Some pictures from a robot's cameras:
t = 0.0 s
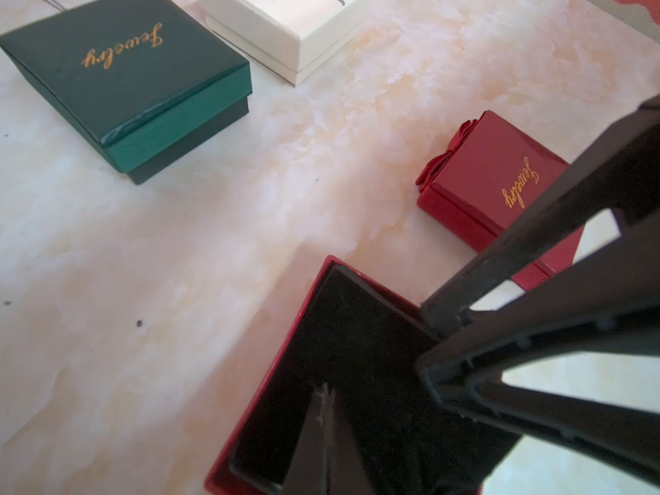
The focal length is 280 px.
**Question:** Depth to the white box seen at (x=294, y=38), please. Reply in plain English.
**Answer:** It's about 0.167 m away.

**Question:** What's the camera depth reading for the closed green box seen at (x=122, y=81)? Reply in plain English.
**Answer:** 0.129 m.

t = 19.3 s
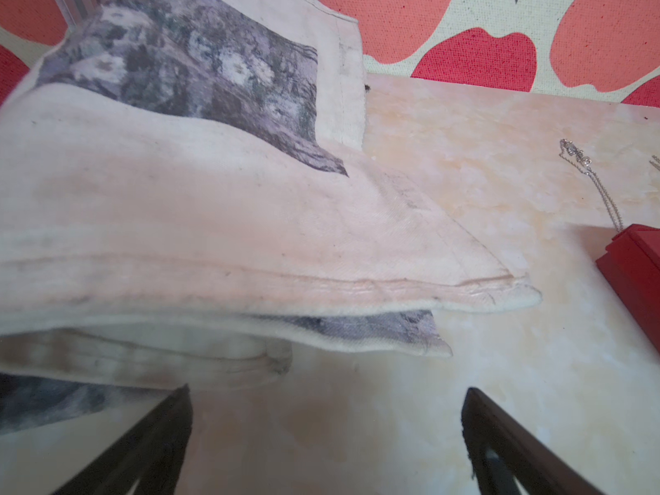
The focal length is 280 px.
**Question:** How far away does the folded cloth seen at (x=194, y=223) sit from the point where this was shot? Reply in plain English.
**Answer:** It's 0.087 m away.

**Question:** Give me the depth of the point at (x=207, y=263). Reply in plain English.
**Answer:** Roughly 0.076 m.

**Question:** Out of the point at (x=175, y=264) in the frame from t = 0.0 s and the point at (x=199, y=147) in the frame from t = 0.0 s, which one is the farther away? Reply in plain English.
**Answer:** The point at (x=199, y=147) in the frame from t = 0.0 s is more distant.

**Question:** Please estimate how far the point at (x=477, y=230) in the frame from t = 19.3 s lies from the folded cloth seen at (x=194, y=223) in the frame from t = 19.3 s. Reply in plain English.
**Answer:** It comes to 0.210 m.

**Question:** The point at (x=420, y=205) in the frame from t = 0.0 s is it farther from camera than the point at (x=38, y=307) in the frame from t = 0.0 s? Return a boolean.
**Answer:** True

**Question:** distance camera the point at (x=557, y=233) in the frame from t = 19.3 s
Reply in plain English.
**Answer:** The point at (x=557, y=233) in the frame from t = 19.3 s sits about 0.230 m away.

